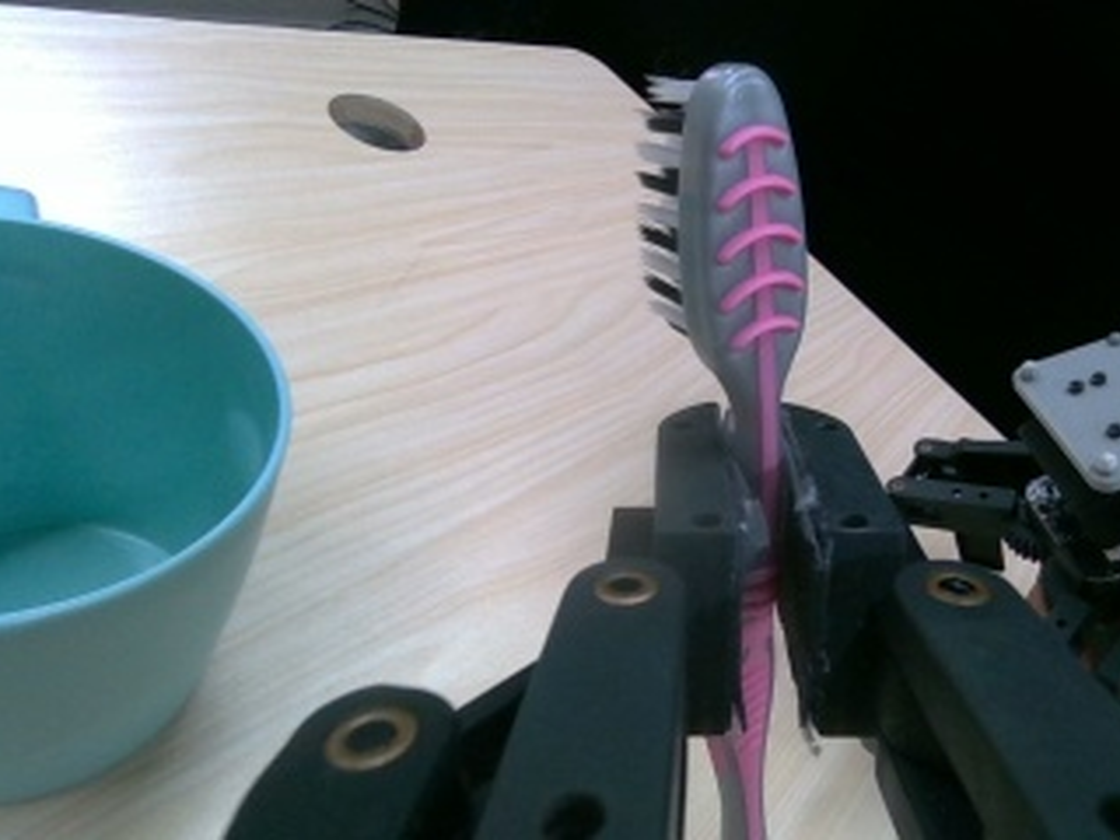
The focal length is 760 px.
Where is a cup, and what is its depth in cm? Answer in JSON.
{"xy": [110, 383], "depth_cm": 17.3}
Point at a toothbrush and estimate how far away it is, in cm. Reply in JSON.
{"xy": [722, 208], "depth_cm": 8.1}
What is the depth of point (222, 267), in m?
0.290
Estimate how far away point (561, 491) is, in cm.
30.1
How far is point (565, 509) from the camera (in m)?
0.296
